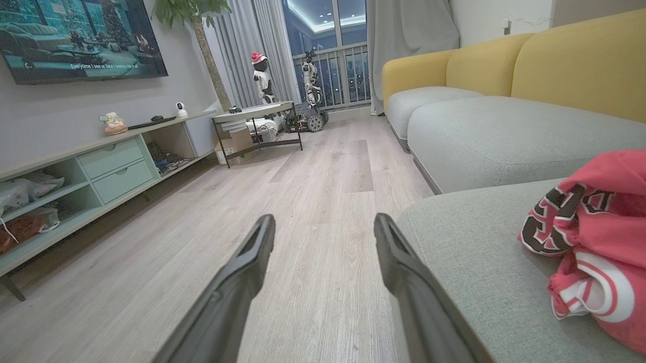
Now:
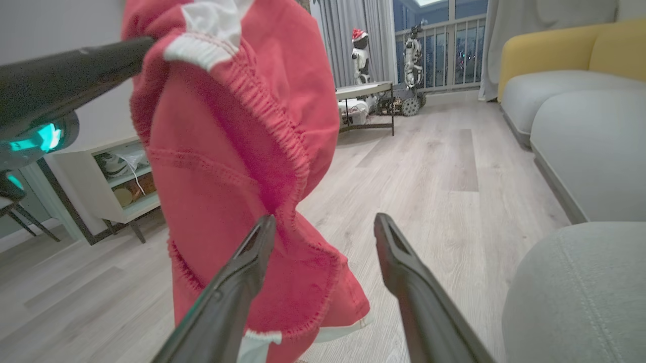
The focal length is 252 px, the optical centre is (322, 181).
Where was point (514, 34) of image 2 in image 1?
[389, 59]
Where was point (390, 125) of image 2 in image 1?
[298, 141]
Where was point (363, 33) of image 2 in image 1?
[262, 56]
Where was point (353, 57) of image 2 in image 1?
[255, 79]
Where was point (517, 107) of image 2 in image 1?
[396, 118]
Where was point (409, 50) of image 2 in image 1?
[306, 73]
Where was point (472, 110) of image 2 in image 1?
[366, 123]
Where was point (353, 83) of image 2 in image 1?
[258, 103]
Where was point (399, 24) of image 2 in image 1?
[297, 49]
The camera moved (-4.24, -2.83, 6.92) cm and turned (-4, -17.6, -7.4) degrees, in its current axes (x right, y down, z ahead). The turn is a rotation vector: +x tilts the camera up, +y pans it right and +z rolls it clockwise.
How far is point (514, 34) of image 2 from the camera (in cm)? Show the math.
Same point in image 1: (389, 59)
Lens distortion: small
With the camera's turn undone = (389, 59) rotated by (4, 17.6, 7.4) degrees = (508, 32)
Parallax in x = 508 - 514 = -6 px, too small to triangulate
Depth by eye ~ 262.1 cm
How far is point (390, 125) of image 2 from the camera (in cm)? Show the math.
Same point in image 1: (298, 141)
Lens distortion: small
With the camera's turn undone = (298, 141) rotated by (4, 17.6, 7.4) degrees = (383, 124)
Parallax in x = 383 - 390 = -7 px, too small to triangulate
Depth by eye ~ 239.4 cm
